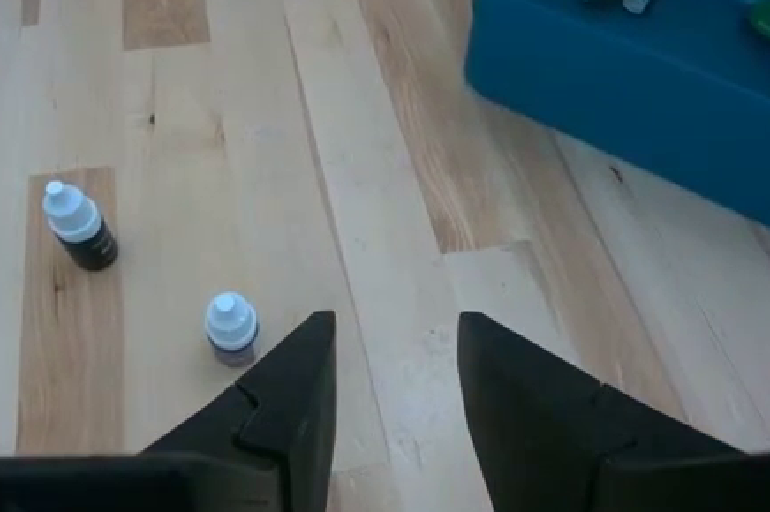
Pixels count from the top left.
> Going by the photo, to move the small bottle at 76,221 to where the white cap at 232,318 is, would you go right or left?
Right
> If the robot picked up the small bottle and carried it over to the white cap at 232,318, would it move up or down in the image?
Down
